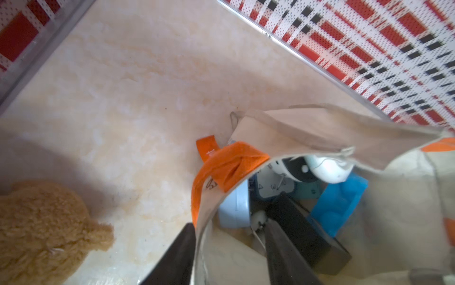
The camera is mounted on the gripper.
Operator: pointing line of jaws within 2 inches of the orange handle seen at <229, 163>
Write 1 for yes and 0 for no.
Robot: 1
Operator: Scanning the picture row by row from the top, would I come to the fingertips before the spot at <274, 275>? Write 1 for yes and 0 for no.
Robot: 1.
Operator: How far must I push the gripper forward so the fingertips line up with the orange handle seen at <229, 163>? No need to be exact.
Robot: Close to 0.04 meters.
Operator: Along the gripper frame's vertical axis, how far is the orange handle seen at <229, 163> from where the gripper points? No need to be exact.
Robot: The gripper should go 0.02 meters up.
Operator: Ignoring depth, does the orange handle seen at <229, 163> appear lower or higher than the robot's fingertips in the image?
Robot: The orange handle seen at <229, 163> is higher in the image.
